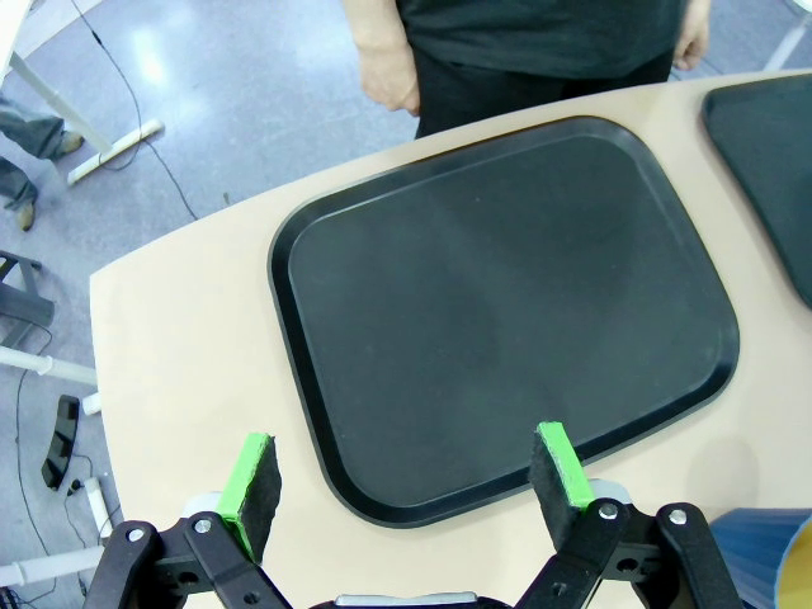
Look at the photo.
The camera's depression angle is 73 deg.
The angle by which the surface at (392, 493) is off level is 1 deg.
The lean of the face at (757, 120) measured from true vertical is 89 deg.
